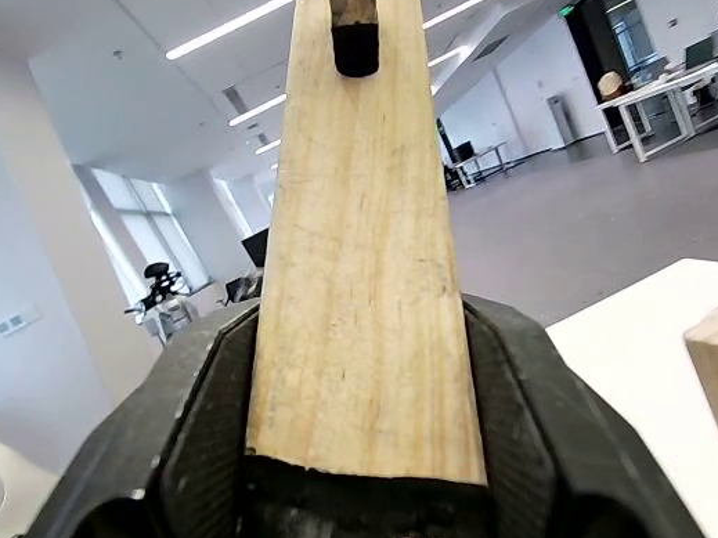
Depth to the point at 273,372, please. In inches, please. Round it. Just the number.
3

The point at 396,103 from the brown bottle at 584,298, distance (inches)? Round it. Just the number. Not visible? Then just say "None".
None

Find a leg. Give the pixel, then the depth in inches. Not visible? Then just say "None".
361,269, 3 inches

